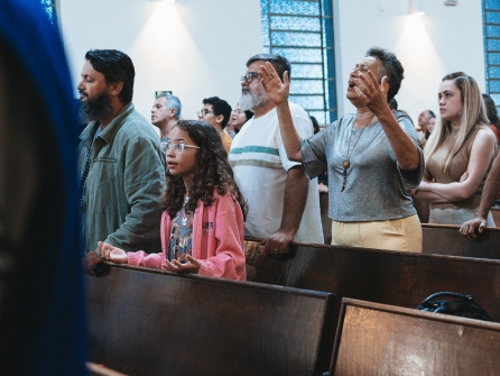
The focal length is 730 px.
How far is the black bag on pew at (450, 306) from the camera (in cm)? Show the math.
Opposite edges: (416, 307), (491, 319)
Actual span: about 24.9 cm
Span in pixels = sqrt((491 - 416)^2 + (319 - 307)^2) = 76 px
Distance from the camera = focal length * actual span / span in pixels = 730 * 24.9 / 76 = 239.2 cm
